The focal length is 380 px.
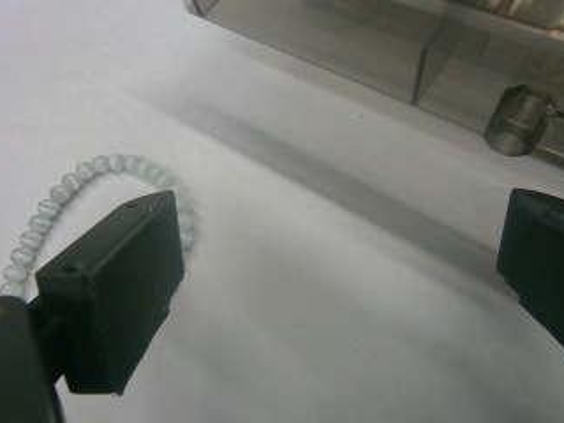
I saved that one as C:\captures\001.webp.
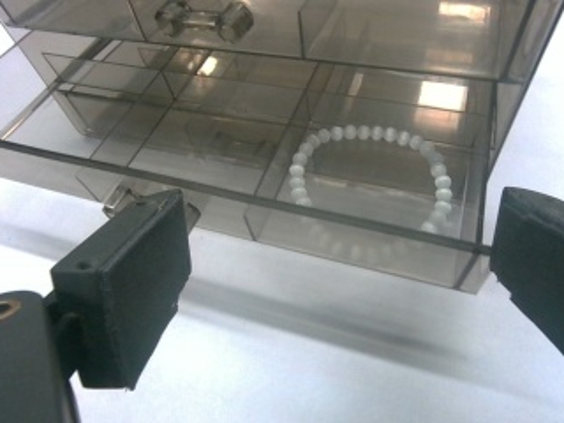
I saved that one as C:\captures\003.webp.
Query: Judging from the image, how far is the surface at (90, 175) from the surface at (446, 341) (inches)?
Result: 5.9
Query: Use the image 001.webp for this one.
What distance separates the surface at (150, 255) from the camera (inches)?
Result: 3.2
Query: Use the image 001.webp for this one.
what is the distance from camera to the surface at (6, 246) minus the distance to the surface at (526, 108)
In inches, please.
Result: 2.6
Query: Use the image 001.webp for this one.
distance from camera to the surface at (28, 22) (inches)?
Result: 7.5
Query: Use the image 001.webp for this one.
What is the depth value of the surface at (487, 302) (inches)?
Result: 4.0
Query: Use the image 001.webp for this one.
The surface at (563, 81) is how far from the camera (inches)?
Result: 2.5
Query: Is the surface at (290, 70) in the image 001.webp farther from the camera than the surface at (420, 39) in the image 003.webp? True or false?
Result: true
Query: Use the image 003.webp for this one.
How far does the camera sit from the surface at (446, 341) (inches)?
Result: 5.8
